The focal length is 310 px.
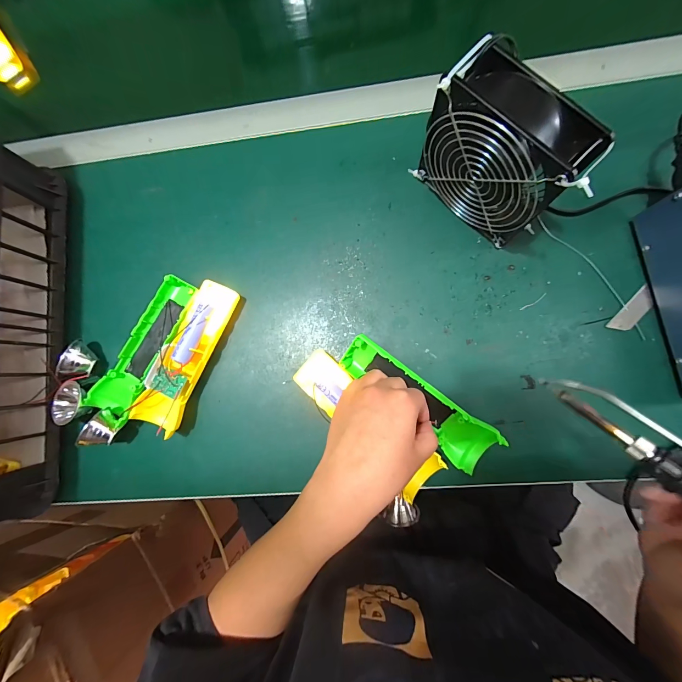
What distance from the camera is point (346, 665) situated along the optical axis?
184 mm

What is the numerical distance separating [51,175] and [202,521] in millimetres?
687

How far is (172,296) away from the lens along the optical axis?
347mm

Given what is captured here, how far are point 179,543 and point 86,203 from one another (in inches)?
23.92

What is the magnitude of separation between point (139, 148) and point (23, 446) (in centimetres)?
36.3

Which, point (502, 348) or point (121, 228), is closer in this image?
point (502, 348)

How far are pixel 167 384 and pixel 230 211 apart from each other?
205mm

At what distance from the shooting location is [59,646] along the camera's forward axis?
14.04 inches

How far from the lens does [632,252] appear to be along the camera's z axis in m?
0.305

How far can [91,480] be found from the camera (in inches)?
13.34

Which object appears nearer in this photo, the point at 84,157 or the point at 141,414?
the point at 141,414

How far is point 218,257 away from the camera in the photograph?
0.356 m

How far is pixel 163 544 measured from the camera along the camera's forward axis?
0.570 metres

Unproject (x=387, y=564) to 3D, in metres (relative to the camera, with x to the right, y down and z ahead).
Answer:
(0.044, 0.209, 0.288)

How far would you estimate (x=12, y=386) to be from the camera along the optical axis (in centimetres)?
34.2

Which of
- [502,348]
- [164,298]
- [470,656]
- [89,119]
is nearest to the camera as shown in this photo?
[470,656]

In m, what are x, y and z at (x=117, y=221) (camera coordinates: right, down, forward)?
(-0.266, -0.143, 0.366)

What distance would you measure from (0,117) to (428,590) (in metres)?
1.116

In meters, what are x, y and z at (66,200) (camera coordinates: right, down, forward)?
(-0.327, -0.167, 0.366)

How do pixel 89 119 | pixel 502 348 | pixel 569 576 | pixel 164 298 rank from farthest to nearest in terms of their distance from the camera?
pixel 569 576 → pixel 89 119 → pixel 164 298 → pixel 502 348

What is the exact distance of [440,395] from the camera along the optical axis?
286 mm

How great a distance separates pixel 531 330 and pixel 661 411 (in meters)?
0.129

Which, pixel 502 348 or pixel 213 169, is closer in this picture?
pixel 502 348
